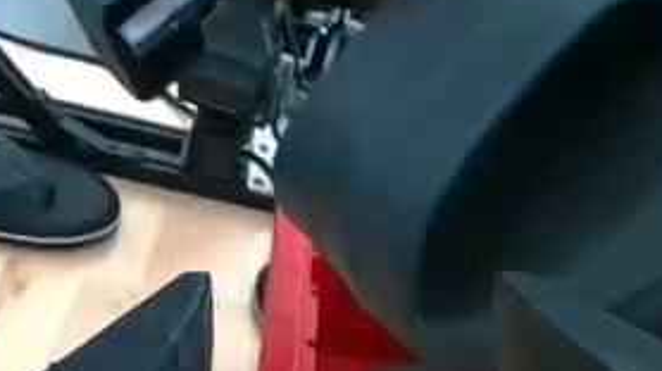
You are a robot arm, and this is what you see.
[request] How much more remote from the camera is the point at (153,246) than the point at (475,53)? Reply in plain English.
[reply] Close to 46.6cm.
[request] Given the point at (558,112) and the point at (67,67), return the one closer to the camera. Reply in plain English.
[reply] The point at (558,112) is closer.
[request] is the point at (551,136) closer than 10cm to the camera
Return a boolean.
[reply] False
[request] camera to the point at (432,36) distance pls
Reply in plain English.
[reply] I'd estimate 17.7cm.
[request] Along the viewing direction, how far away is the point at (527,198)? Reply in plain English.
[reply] The camera is 17.1cm from the point at (527,198).
